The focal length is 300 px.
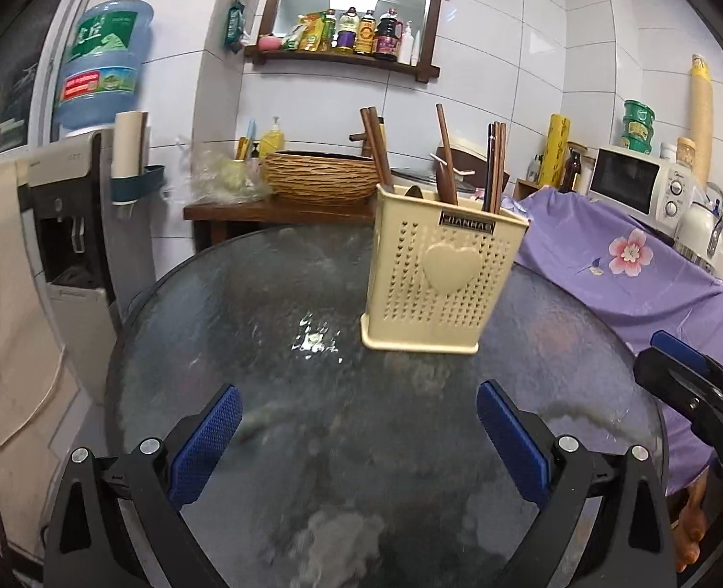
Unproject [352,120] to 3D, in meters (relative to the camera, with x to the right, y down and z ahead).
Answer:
(-0.037, -0.699, 1.037)

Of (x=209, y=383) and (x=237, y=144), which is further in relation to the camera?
(x=237, y=144)

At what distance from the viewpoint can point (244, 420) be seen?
19.9cm

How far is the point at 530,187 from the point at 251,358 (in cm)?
136.3

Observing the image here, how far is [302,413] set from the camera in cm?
21.6

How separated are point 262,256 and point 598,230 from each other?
100.6cm

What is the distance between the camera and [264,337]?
0.959 ft

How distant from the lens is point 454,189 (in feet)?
0.909

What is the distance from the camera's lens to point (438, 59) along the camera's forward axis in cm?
91.5

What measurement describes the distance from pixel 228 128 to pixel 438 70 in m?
0.865

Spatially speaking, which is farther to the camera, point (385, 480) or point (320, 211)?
point (320, 211)

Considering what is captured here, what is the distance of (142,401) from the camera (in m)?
0.186

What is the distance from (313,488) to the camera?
0.161 m

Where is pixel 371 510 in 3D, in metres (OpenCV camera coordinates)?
(0.007, 0.138, 0.151)

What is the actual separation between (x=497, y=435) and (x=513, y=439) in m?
0.013

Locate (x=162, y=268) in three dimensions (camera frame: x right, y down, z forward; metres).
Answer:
(-0.681, -0.090, 0.837)

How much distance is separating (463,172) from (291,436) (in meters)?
0.901

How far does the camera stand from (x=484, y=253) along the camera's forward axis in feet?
0.820

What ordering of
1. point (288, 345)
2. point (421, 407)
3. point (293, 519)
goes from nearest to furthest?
point (293, 519), point (421, 407), point (288, 345)

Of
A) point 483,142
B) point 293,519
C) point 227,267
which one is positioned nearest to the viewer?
point 293,519

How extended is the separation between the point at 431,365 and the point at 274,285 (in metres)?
0.233

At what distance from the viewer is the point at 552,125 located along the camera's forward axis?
3.058 feet

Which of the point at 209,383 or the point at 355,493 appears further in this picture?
the point at 209,383
